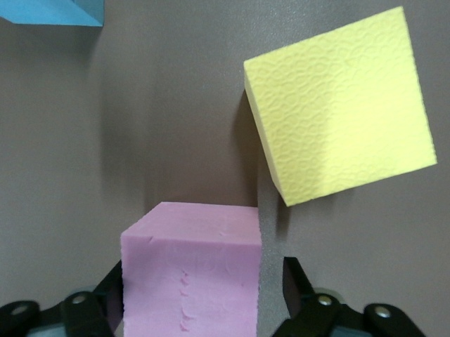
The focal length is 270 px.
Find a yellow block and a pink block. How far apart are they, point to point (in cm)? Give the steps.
Yellow block: pixel (335, 96), depth ~ 10.4 cm
Pink block: pixel (191, 255), depth ~ 12.0 cm
Difference in the image plane ~ 8.7 cm
Depth difference = 12.0 - 10.4 = 1.6 cm
Distance = sqrt(difference in the image plane**2 + depth difference**2) = sqrt(8.7**2 + 1.6**2) = 8.8 cm
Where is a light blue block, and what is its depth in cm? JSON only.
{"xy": [30, 12], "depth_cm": 15.1}
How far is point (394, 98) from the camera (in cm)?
10.2
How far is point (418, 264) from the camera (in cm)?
17.3
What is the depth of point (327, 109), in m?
0.10
